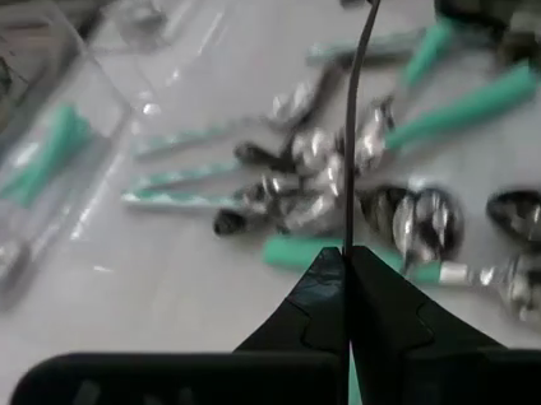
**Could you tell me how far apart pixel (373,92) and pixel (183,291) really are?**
8 inches

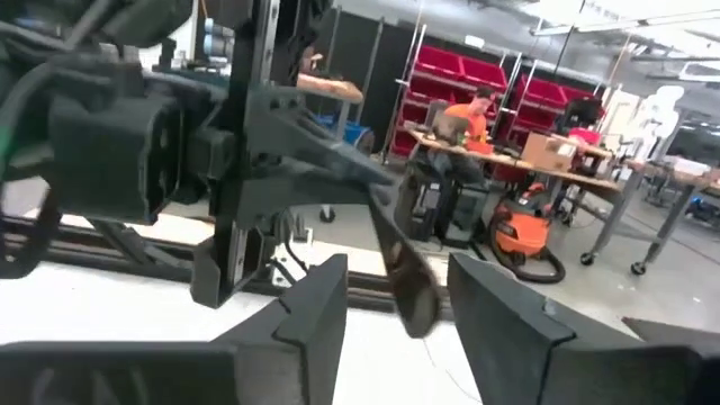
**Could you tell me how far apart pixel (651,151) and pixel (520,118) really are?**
50 inches

